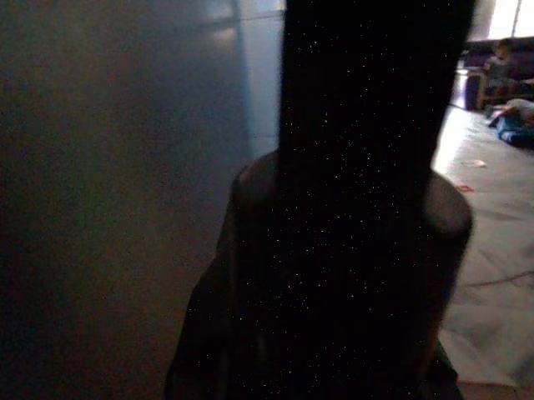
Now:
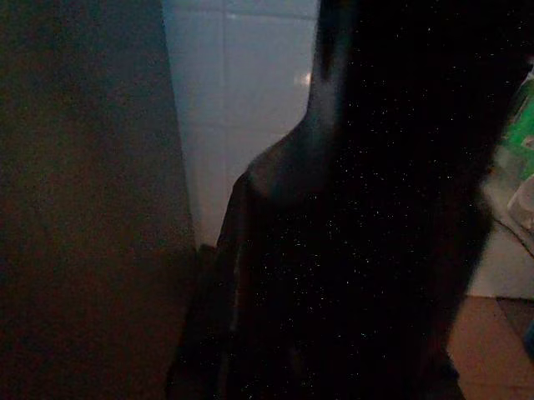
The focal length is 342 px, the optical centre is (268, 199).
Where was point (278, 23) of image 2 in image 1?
hidden
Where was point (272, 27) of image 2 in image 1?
hidden
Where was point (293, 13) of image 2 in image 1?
hidden
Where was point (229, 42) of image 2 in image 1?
hidden
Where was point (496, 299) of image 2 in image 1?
out of view
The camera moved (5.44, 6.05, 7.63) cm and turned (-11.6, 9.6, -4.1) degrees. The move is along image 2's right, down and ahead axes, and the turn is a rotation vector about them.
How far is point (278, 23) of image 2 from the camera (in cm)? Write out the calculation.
Same point in image 1: hidden, so can't triangulate
Depth ≈ 60.1 cm
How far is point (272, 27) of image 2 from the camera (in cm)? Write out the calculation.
Same point in image 1: hidden, so can't triangulate
Depth ≈ 60.5 cm
